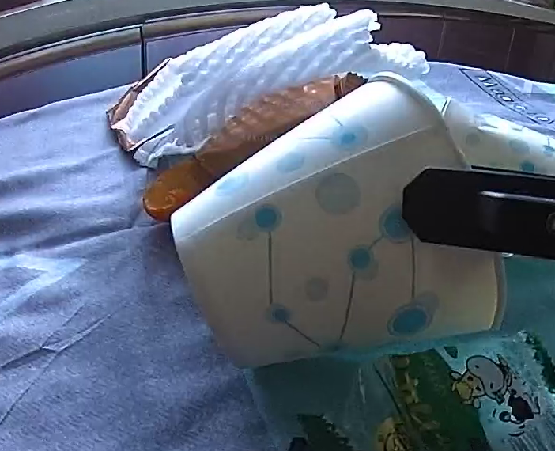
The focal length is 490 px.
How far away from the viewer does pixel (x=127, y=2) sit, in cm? About 57.2 cm from the camera.
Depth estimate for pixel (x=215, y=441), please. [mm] Looks like 127 mm.
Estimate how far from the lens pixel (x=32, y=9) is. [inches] It's roughly 19.5 in from the lens.
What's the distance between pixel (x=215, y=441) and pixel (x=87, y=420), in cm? Approximately 4.2 cm.
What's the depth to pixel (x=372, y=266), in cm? Depth: 11.6 cm.
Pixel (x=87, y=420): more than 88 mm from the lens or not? yes
